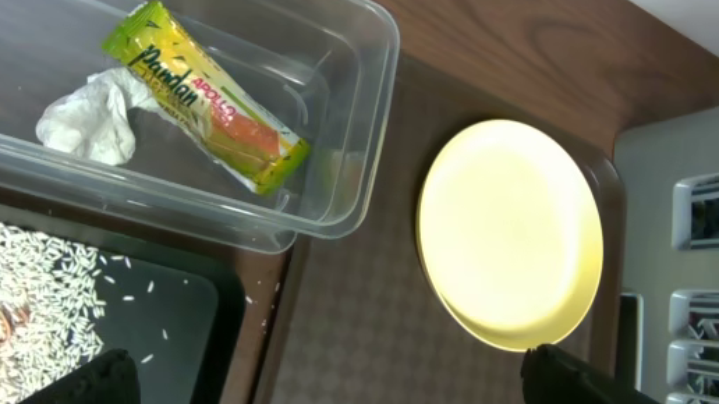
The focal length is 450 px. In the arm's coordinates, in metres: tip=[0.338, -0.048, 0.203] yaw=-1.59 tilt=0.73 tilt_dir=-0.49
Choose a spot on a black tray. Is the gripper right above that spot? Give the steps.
Black tray: pixel (192, 307)
Going straight down, the gripper lands at: (201, 318)
Offset right in the picture ≈ -0.005 m
Offset up in the picture ≈ 0.007 m
Picture right, in the arm's axes = (cos(yaw), sin(yaw)) = (cos(-1.59), sin(-1.59)) = (-0.019, -1.000)
Picture up, in the arm's axes = (-sin(yaw), cos(yaw)) = (1.000, -0.019)
Move = offset right * picture right + offset up * picture up = -0.005 * (-0.019, -1.000) + 0.007 * (1.000, -0.019) = (0.007, 0.005) m
Target = tip + move = (0.338, -0.048) + (0.007, 0.005) = (0.345, -0.043) m
Length of the move = sqrt(0.007^2 + 0.005^2) = 0.009 m
Lined up (within 0.02 m)? 0.009 < 0.02, so yes
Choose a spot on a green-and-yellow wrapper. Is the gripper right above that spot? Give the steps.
Green-and-yellow wrapper: pixel (236, 131)
Going straight down, the gripper lands at: (201, 318)
Offset right in the picture ≈ 0.014 m
Offset up in the picture ≈ 0.120 m
Picture right, in the arm's axes = (cos(yaw), sin(yaw)) = (cos(-1.59), sin(-1.59)) = (-0.019, -1.000)
Picture up, in the arm's axes = (-sin(yaw), cos(yaw)) = (1.000, -0.019)
Move = offset right * picture right + offset up * picture up = 0.014 * (-0.019, -1.000) + 0.120 * (1.000, -0.019) = (0.120, -0.016) m
Target = tip + move = (0.338, -0.048) + (0.120, -0.016) = (0.458, -0.064) m
Length of the move = sqrt(0.120^2 + (-0.016)^2) = 0.121 m
Lined up (within 0.02 m)? 0.121 >= 0.02, so no
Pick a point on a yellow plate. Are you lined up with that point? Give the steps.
Yellow plate: pixel (509, 218)
Going straight down, the gripper lands at: (201, 318)
Offset right in the picture ≈ 0.250 m
Offset up in the picture ≈ 0.081 m
Picture right, in the arm's axes = (cos(yaw), sin(yaw)) = (cos(-1.59), sin(-1.59)) = (-0.019, -1.000)
Picture up, in the arm's axes = (-sin(yaw), cos(yaw)) = (1.000, -0.019)
Move = offset right * picture right + offset up * picture up = 0.250 * (-0.019, -1.000) + 0.081 * (1.000, -0.019) = (0.076, -0.252) m
Target = tip + move = (0.338, -0.048) + (0.076, -0.252) = (0.414, -0.300) m
Length of the move = sqrt(0.076^2 + (-0.252)^2) = 0.263 m
Lined up (within 0.02 m)? 0.263 >= 0.02, so no
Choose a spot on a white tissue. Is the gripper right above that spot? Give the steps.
White tissue: pixel (81, 126)
Going straight down, the gripper lands at: (201, 318)
Offset right in the picture ≈ -0.074 m
Offset up in the picture ≈ 0.105 m
Picture right, in the arm's axes = (cos(yaw), sin(yaw)) = (cos(-1.59), sin(-1.59)) = (-0.019, -1.000)
Picture up, in the arm's axes = (-sin(yaw), cos(yaw)) = (1.000, -0.019)
Move = offset right * picture right + offset up * picture up = -0.074 * (-0.019, -1.000) + 0.105 * (1.000, -0.019) = (0.106, 0.072) m
Target = tip + move = (0.338, -0.048) + (0.106, 0.072) = (0.444, 0.024) m
Length of the move = sqrt(0.106^2 + 0.072^2) = 0.128 m
Lined up (within 0.02 m)? 0.128 >= 0.02, so no
